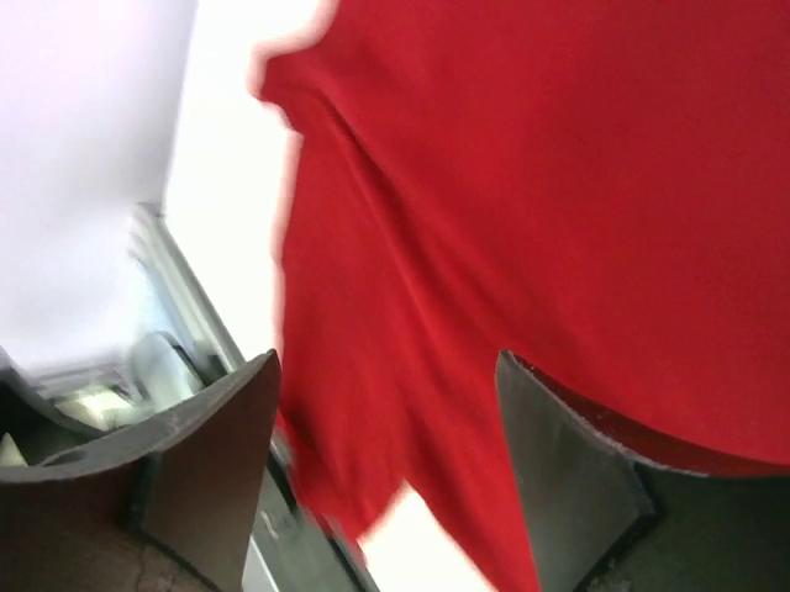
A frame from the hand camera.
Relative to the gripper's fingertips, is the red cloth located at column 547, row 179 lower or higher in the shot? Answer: The red cloth located at column 547, row 179 is higher in the shot.
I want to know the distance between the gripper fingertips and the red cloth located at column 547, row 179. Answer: Around 12.0 cm to the red cloth located at column 547, row 179.
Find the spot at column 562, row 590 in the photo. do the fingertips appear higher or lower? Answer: The fingertips are higher in the photo.
